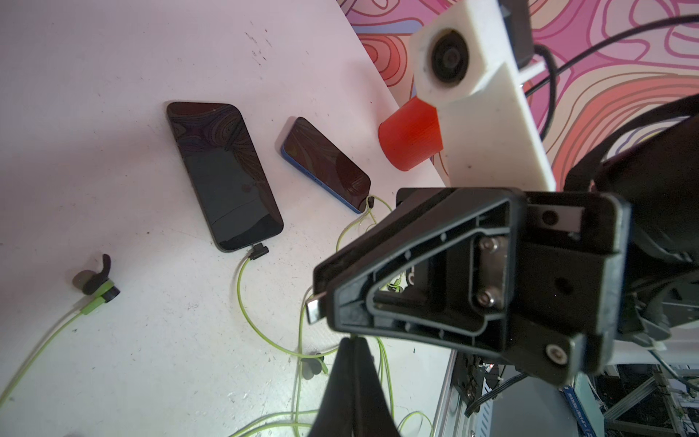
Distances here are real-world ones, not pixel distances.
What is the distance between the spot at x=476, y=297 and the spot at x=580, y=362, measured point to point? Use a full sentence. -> The straight-line distance between the spot at x=476, y=297 and the spot at x=580, y=362 is 41 millimeters.
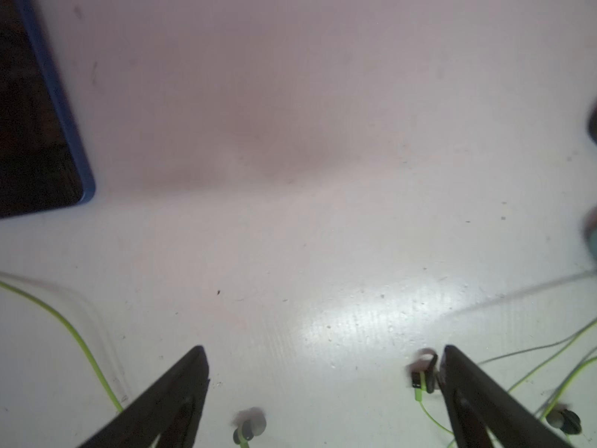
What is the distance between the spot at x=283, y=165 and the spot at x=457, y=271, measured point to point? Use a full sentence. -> The straight-line distance between the spot at x=283, y=165 and the spot at x=457, y=271 is 144 millimeters.
